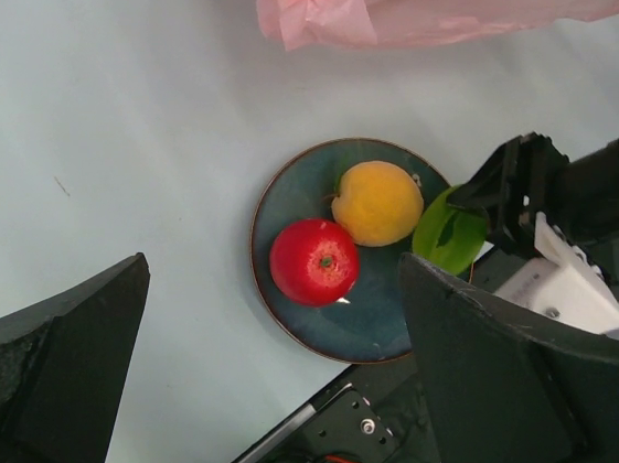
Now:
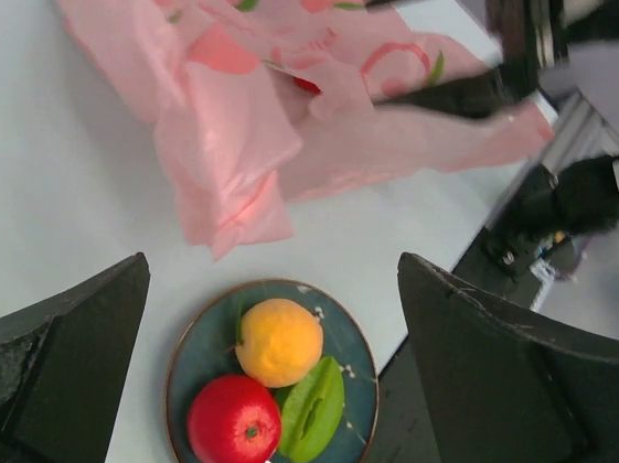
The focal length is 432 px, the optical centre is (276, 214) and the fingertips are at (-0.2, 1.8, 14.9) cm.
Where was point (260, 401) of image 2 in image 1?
[339, 239]
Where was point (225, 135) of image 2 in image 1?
out of view
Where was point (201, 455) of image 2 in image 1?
[279, 281]
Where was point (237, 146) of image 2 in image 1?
out of view
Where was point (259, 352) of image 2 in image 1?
[353, 205]
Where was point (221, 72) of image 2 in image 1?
out of view
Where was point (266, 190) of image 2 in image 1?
out of view
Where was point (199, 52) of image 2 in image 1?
out of view
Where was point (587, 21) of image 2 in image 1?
out of view
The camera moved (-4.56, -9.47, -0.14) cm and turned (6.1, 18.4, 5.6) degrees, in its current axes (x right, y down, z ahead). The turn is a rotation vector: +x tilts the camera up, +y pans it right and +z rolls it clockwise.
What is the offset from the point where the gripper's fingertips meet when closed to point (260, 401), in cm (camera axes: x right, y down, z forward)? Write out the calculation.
Match in image 1: (339, 239)
Lens distortion: small
With the camera's turn undone = (339, 239) rotated by (-6.1, -18.4, -5.6) degrees = (204, 287)
Parallax in y = 287 - 401 = -114 px
Pixels from centre = 287 - 214 = 73 px
Depth = (focal length × move down - pixels from centre × move ahead) / parallax = (432 × (-9.47) - 73 × (-0.14)) / (-114) = (-4091.04 - (-10.22)) / (-114) = -4080.82 / (-114) = 35.8 cm
Right of the camera ≈ -1.3 cm
Down from the camera ≈ 15.7 cm
From the fingertips = (right, down, depth) - fingertips = (-1.3, 15.7, 35.8) - (-0.2, 1.8, 14.9) = (-1.1, 13.9, 20.9) cm
Between the fingers? no
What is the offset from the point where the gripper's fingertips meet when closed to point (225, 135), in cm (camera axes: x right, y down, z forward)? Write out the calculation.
Match in image 1: out of view, so can't triangulate
Depth ≈ 23.7 cm
Right of the camera = (x - centre x) × depth / focal length = (225 - 276) × 23.7 / 432 = -2.8 cm
Down from the camera = (y - centre y) × depth / focal length = (135 - 214) × 23.7 / 432 = -4.3 cm
From the fingertips = (right, down, depth) - fingertips = (-2.8, -4.3, 23.7) - (-0.2, 1.8, 14.9) = (-2.6, -6.1, 8.8) cm
Between the fingers? no
